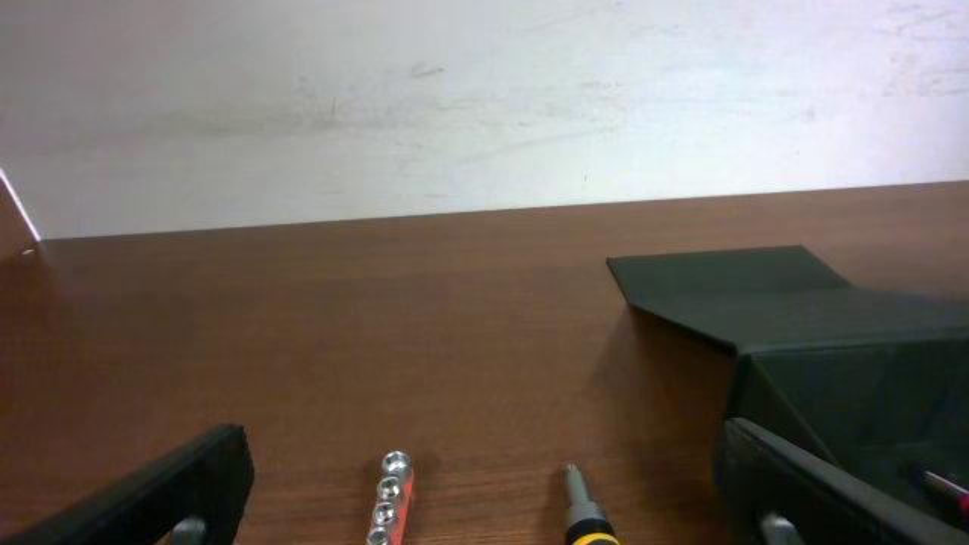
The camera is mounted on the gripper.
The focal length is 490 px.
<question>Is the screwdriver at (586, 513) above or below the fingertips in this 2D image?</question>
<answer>Below</answer>
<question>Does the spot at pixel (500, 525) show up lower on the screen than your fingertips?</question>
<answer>Yes</answer>
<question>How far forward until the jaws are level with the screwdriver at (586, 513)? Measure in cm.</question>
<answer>~9.4 centimeters</answer>
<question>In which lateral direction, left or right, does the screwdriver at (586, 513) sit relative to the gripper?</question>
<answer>Right</answer>
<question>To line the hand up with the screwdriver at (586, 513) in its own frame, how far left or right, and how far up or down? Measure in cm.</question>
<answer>Right: 5.0 centimeters, down: 14.0 centimeters</answer>
